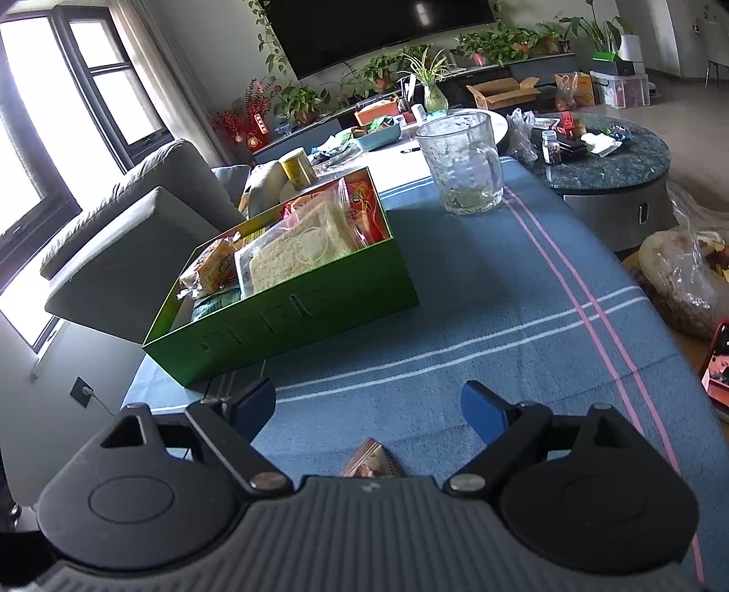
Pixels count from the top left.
Question: Guess how far pixel (232, 317) is from the lens.
Answer: about 10.5 in

Question: How far off is pixel (617, 430) from whoever took this picture?
Answer: about 2.6 in

Question: Compared with pixel (320, 443), is pixel (248, 160) farther from the camera?
Answer: yes

Question: Can you measure pixel (359, 12) to pixel (444, 223)?
Answer: about 92.5 in

Question: I need to know which of pixel (444, 223) and pixel (493, 66) is farther from the camera.
Answer: pixel (493, 66)

Question: How far does pixel (320, 443) sit from pixel (617, 430)?
Answer: about 7.4 in

